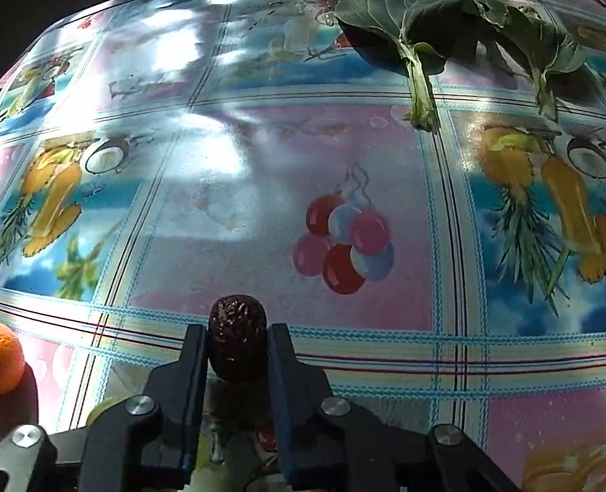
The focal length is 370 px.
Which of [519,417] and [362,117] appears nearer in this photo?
[519,417]

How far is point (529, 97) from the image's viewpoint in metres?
0.189

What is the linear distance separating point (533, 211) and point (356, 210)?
8.5 centimetres

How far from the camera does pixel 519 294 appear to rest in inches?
5.14

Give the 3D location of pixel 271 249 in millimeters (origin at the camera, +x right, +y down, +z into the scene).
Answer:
(-13, 2, 154)

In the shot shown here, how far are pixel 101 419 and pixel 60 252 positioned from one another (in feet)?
0.460

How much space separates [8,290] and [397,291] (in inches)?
8.03

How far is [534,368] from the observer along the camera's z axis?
0.377ft

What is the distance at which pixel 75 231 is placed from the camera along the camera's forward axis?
0.177 m

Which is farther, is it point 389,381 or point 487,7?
point 487,7

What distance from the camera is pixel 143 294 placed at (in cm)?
15.0

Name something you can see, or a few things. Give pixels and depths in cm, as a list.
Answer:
- wrinkled dark red date (238, 337): 11.6 cm

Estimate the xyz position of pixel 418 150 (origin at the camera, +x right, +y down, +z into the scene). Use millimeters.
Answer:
(58, -46, 174)

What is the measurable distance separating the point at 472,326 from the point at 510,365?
0.071ft

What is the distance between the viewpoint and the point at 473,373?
118 mm

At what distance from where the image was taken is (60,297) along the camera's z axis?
155 millimetres

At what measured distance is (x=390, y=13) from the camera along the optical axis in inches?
9.29

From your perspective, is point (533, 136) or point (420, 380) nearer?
point (420, 380)
